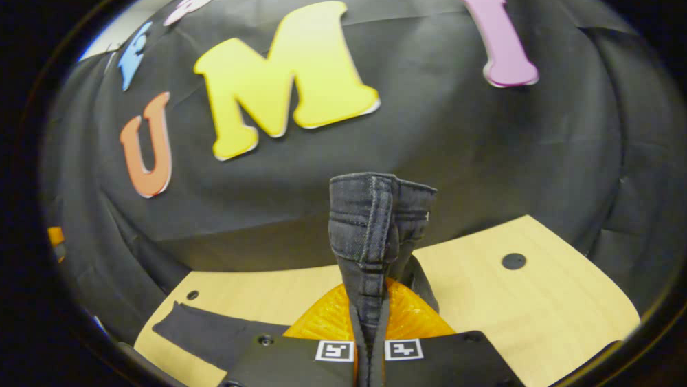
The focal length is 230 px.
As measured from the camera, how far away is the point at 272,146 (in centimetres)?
46.6

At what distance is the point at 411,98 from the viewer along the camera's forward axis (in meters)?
0.393

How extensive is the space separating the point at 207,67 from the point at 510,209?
3.049 feet

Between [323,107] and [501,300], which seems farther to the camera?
[323,107]

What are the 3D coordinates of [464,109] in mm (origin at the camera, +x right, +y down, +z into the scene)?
(255, -206, 391)

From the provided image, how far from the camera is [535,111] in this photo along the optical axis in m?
0.363

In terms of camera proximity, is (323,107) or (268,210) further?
(268,210)

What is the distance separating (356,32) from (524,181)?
59.4 cm

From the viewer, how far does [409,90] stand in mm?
387

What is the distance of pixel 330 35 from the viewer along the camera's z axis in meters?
0.354

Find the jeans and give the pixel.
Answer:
(375, 225)

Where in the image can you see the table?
[544,308]

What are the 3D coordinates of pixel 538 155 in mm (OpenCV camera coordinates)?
(519, -116, 411)

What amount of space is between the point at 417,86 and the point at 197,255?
0.925 meters

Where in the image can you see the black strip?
(200, 339)

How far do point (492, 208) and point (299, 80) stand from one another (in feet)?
1.935

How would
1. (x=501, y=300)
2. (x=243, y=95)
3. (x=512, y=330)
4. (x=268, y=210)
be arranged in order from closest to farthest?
(x=512, y=330), (x=501, y=300), (x=243, y=95), (x=268, y=210)

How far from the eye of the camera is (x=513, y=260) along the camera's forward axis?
0.349 metres

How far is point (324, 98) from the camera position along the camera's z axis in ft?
1.361

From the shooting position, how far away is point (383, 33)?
13.60 inches
